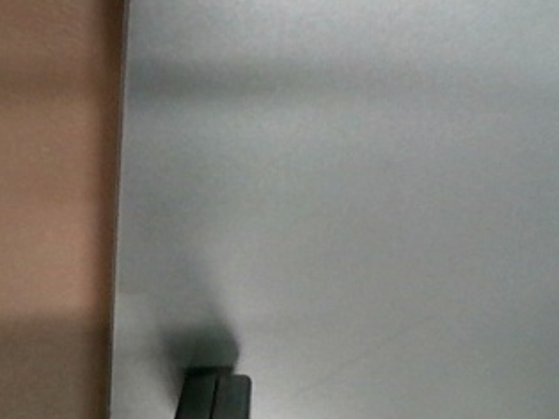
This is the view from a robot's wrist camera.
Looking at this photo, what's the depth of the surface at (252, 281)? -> It's 16 cm away.
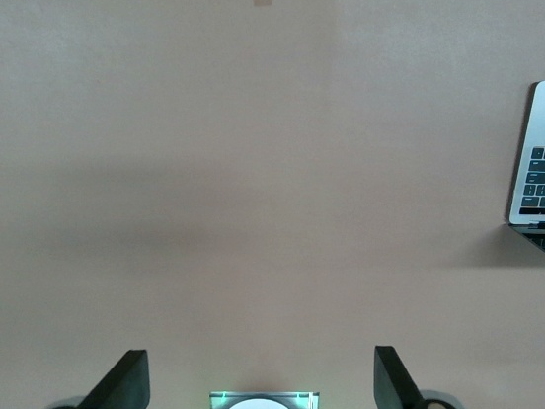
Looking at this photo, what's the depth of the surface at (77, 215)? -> It's 59 cm away.
